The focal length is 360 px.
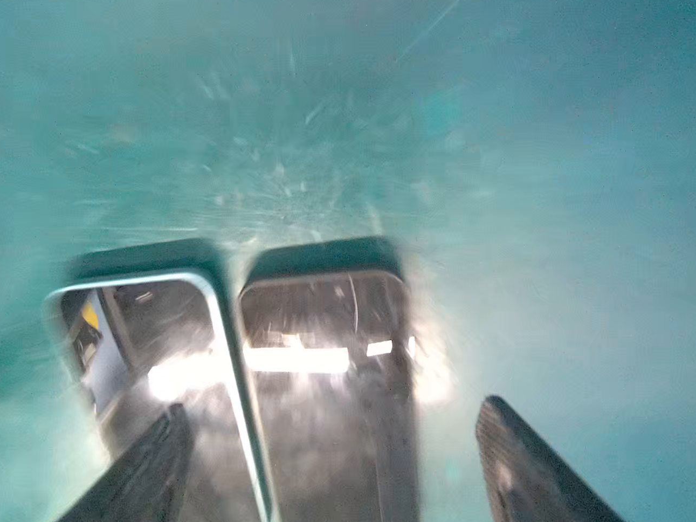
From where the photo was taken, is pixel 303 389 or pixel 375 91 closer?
pixel 375 91

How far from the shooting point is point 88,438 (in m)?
0.189

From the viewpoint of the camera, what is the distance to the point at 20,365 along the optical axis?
0.564 feet

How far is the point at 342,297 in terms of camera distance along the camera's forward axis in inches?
6.26

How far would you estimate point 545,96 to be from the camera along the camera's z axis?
0.436 ft

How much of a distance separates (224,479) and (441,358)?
4.78 inches

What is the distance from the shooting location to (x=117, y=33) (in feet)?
0.393

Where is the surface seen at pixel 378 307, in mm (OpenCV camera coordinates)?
(13, 17, 161)

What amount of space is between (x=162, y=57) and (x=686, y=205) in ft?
0.689

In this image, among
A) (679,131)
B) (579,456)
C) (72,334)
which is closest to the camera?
(679,131)

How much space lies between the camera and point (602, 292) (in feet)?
0.536

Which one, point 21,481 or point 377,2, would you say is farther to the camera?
point 21,481

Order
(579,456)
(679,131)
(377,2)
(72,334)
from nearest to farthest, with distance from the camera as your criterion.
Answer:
1. (377,2)
2. (679,131)
3. (72,334)
4. (579,456)

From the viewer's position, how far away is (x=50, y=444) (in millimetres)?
190

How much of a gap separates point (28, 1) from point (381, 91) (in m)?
0.132

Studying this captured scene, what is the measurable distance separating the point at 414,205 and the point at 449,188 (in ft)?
0.048

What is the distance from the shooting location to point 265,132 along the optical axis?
13.4cm

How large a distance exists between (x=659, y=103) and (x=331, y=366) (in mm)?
162

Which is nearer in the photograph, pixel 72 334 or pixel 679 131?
pixel 679 131

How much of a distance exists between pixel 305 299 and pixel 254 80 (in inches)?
3.37

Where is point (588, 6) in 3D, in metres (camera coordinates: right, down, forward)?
(0.084, -0.083, 0.122)

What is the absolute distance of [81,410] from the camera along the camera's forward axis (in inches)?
7.17

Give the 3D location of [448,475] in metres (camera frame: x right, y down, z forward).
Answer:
(0.050, 0.099, 0.200)
